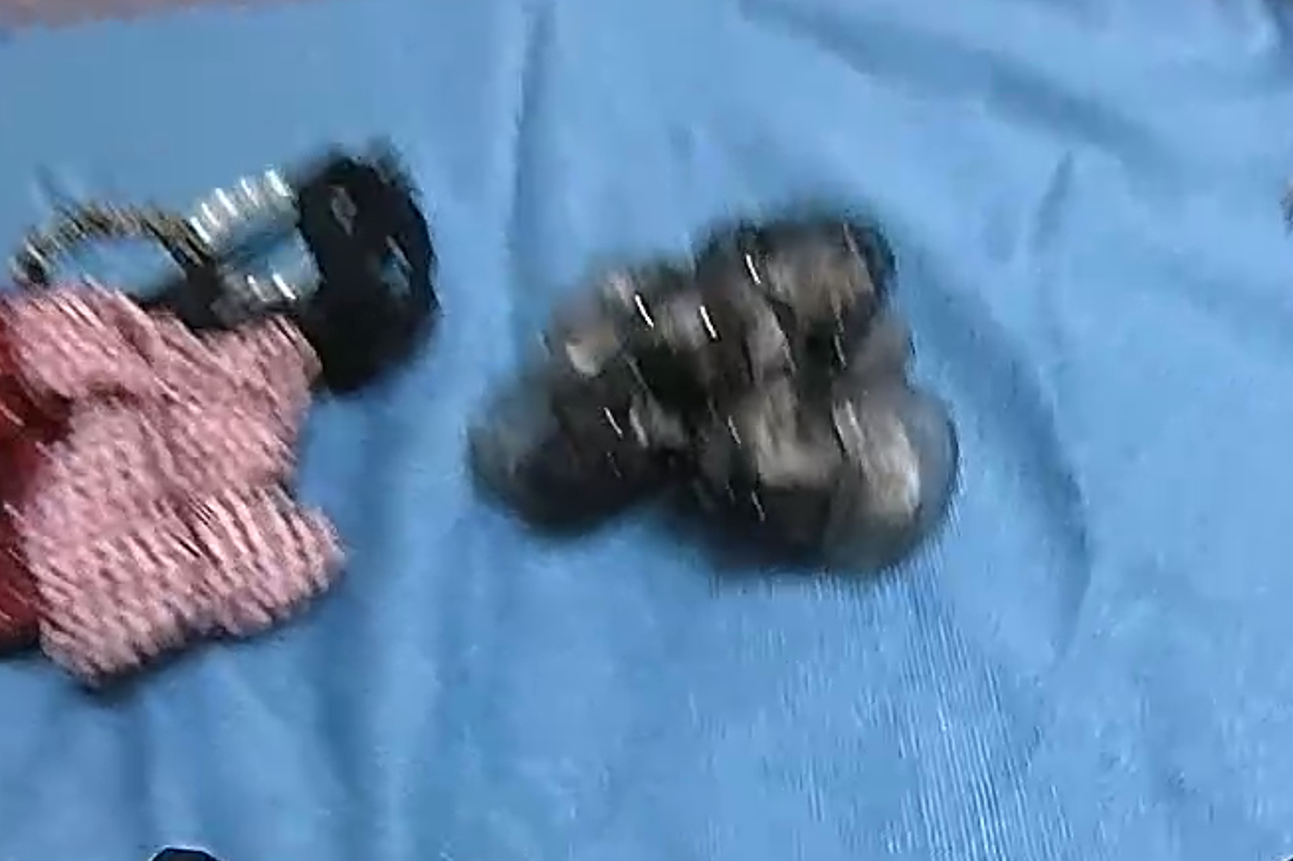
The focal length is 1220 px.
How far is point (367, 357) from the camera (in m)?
0.301
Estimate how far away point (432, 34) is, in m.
0.480
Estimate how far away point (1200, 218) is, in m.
0.378
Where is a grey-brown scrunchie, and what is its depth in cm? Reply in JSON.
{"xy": [721, 390], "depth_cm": 24.8}
